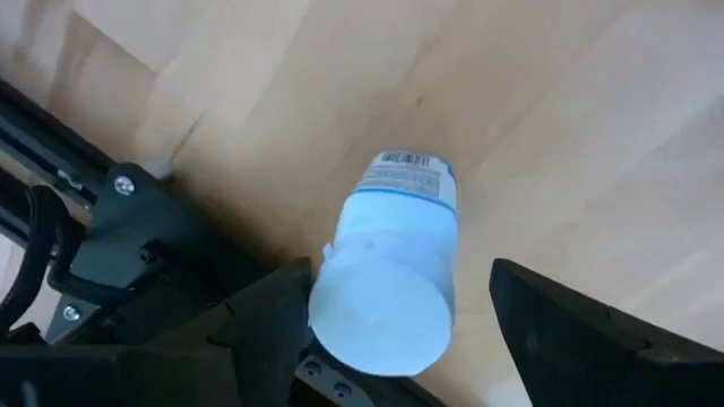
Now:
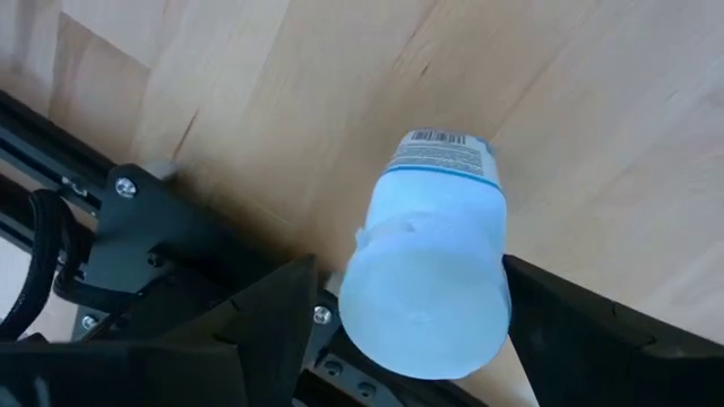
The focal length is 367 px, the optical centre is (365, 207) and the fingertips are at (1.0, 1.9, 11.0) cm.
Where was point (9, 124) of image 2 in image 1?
[10, 116]
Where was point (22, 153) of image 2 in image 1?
[19, 143]
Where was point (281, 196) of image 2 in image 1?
[274, 202]
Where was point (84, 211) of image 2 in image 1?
[77, 204]
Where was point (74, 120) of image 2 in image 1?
[74, 114]
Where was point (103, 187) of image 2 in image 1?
[101, 183]
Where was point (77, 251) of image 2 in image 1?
[69, 245]
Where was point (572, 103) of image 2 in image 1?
[556, 134]
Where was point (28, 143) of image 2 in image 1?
[28, 134]
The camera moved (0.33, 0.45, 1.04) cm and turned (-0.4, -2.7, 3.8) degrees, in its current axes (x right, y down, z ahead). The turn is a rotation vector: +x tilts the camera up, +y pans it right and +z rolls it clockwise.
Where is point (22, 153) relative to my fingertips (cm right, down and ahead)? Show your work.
Match in image 1: (19, 143)
Lens distortion: small
With the camera's turn undone = (19, 143) rotated by (0.4, 2.7, -3.8) degrees = (47, 165)
Parallax in x = 47 − 22 = 25 px
Pixels from centre = 47 − 365 = -318 px
Depth = (focal length × move right − pixels from centre × move ahead) ÷ parallax = (367 × 0.33 − (-318) × 1.04) ÷ 25 = (121.11 − (-330.72)) ÷ 25 = 451.83 ÷ 25 = 18.1 cm
Right of the camera ≈ -17.1 cm
Down from the camera ≈ -2.7 cm
From the fingertips = (right, down, depth) − fingertips = (-17.1, -2.7, 18.1) − (1.0, 1.9, 11.0) = (-18.1, -4.6, 7.1) cm
Between the fingers? no
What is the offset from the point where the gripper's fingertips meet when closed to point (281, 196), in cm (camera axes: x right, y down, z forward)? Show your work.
Match in image 1: (274, 202)
Lens distortion: small
With the camera's turn undone = (274, 202) rotated by (0.4, 2.7, -3.8) degrees = (292, 205)
Parallax in x = 292 − 281 = 11 px
Pixels from centre = 292 − 365 = -73 px
Depth = (focal length × move right − pixels from centre × move ahead) ÷ parallax = (367 × 0.33 − (-73) × 1.04) ÷ 11 = (121.11 − (-75.92)) ÷ 11 = 197.03 ÷ 11 = 17.9 cm
Right of the camera = (x − centre x) × depth ÷ focal length = (281 − 365) × 17.9 ÷ 367 = -4.1 cm
Down from the camera = (y − centre y) × depth ÷ focal length = (196 − 207) × 17.9 ÷ 367 = -0.5 cm
From the fingertips = (right, down, depth) − fingertips = (-4.1, -0.5, 17.9) − (1.0, 1.9, 11.0) = (-5.1, -2.4, 6.9) cm
Between the fingers? no
